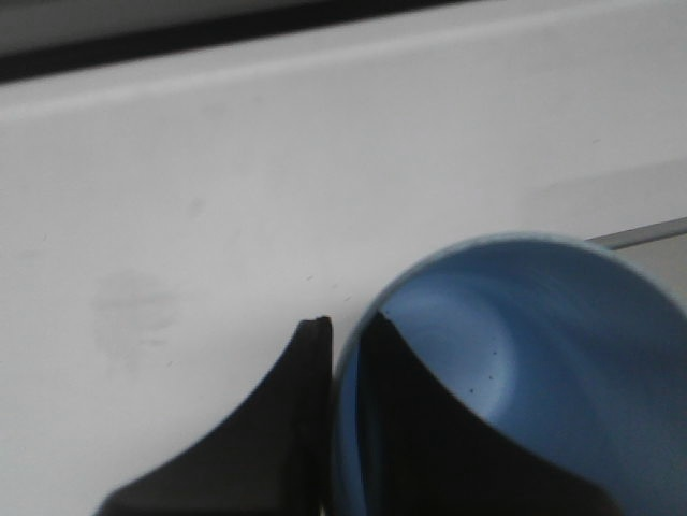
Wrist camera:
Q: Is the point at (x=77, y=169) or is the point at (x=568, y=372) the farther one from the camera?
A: Of the point at (x=77, y=169) and the point at (x=568, y=372), the more remote from the camera is the point at (x=77, y=169).
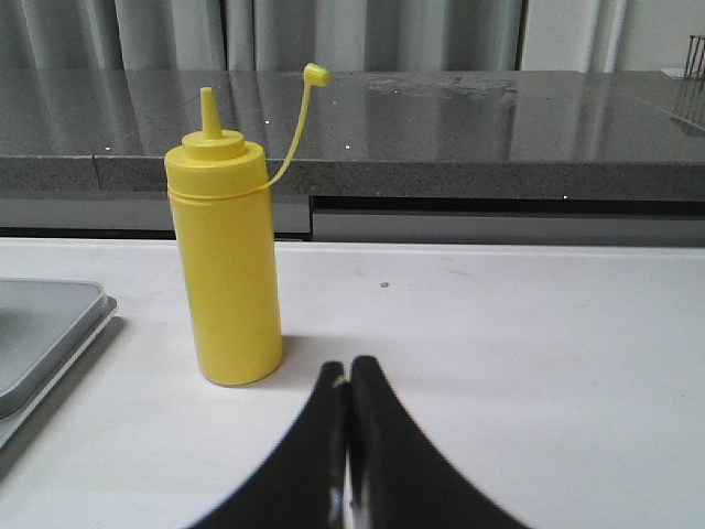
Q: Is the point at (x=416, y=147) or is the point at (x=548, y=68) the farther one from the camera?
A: Of the point at (x=416, y=147) and the point at (x=548, y=68), the more remote from the camera is the point at (x=548, y=68).
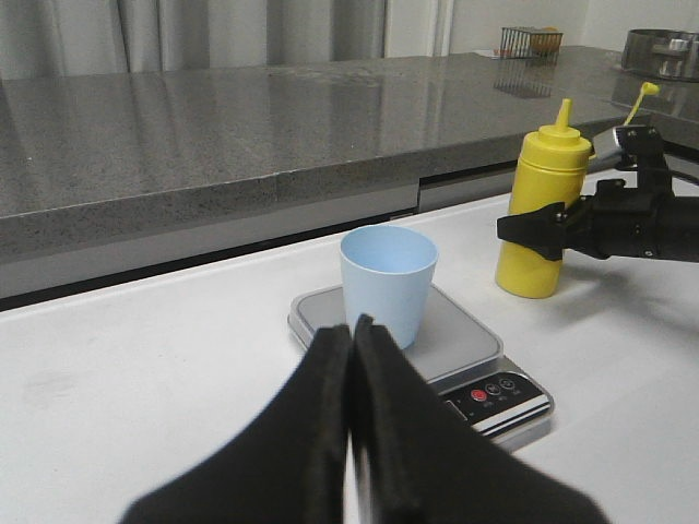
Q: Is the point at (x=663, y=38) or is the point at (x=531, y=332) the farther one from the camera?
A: Of the point at (x=663, y=38) and the point at (x=531, y=332), the more remote from the camera is the point at (x=663, y=38).
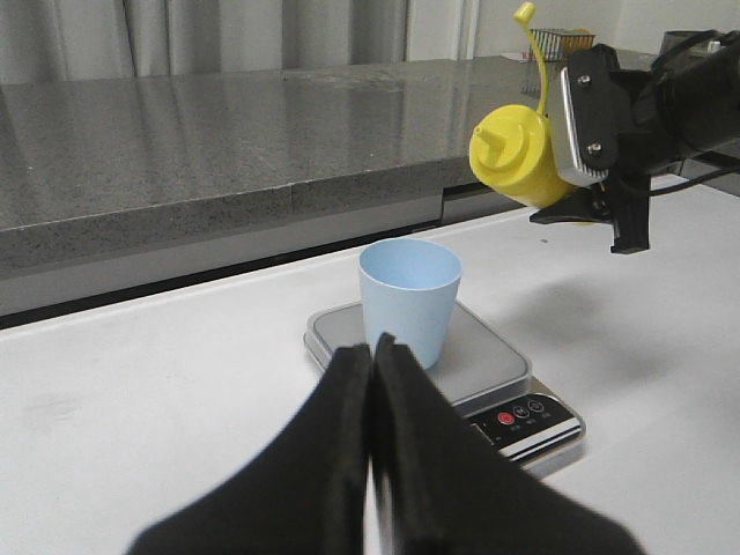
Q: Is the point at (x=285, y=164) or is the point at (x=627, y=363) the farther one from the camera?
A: Of the point at (x=285, y=164) and the point at (x=627, y=363), the more remote from the camera is the point at (x=285, y=164).
